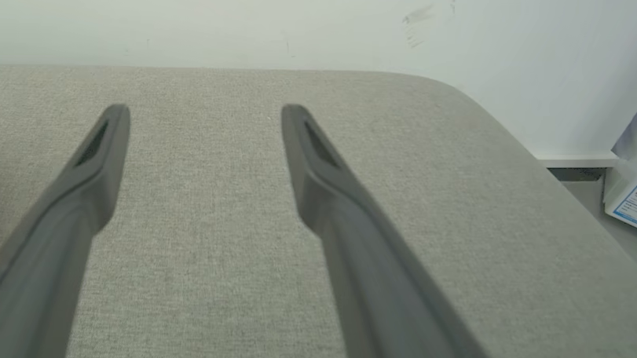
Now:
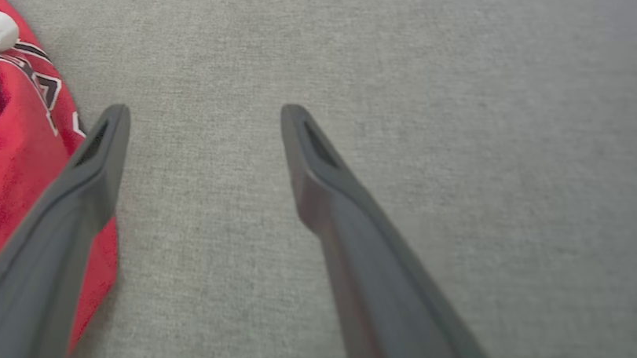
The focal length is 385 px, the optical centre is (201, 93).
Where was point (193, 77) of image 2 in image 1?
hidden
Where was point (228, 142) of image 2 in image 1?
[90, 270]
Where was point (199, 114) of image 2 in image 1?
hidden
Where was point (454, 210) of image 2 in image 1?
[250, 319]
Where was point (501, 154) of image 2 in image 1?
[287, 274]
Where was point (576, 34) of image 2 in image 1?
hidden
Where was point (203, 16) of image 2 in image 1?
hidden
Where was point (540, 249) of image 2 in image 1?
[306, 346]
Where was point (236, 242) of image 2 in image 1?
[86, 355]
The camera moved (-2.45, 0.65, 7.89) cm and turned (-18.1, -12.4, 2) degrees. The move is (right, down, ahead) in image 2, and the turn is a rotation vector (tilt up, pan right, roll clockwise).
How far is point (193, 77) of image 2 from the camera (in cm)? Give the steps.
Same point in image 1: hidden, so can't triangulate
Estimated depth ≈ 22.4 cm
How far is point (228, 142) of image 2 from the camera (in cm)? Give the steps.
Same point in image 1: (90, 270)
Lens distortion: small
Corrected for the turn = (90, 270) rotated by (18.1, 12.4, -2) degrees = (186, 136)
Shift in x = 186 - 228 = -42 px
Pixels from centre = 186 - 201 = -15 px
Depth = (focal length · move right - pixels from centre · move ahead) / shift = (385 · (-2.45) - (-15) · 7.89) / (-42) = (-943.25 - (-118.35)) / (-42) = -824.9 / (-42) = 19.6 cm
